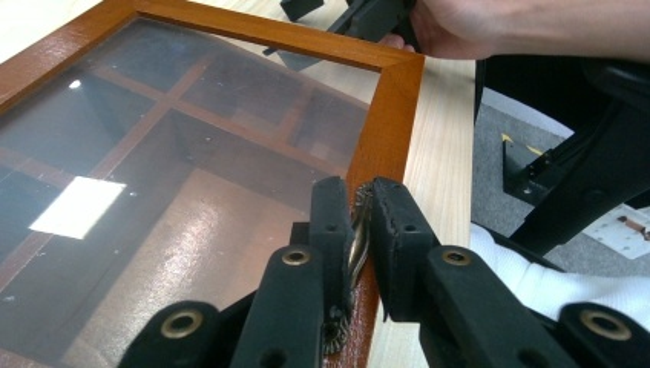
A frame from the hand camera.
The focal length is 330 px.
[request] what is distance of the point at (555, 239) to the camera
[reply] 18.4 inches
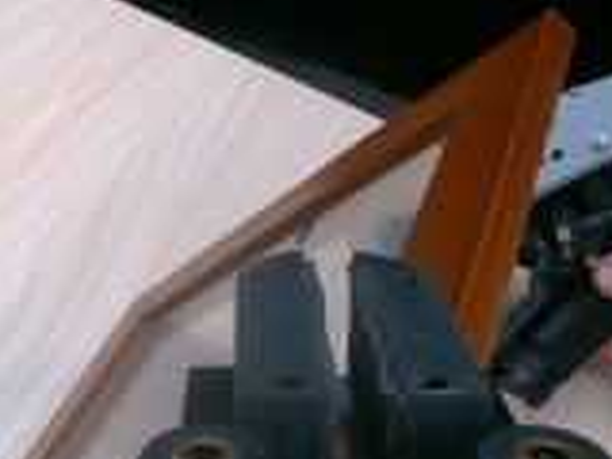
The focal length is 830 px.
[request] what is distance of the point at (116, 9) to the camera
[reply] 22.4 inches
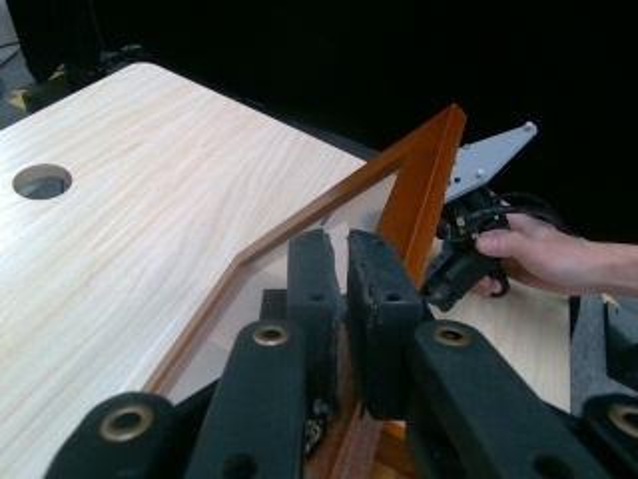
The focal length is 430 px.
[request] what is distance of the point at (603, 280) to the camera
[reply] 15.0 inches
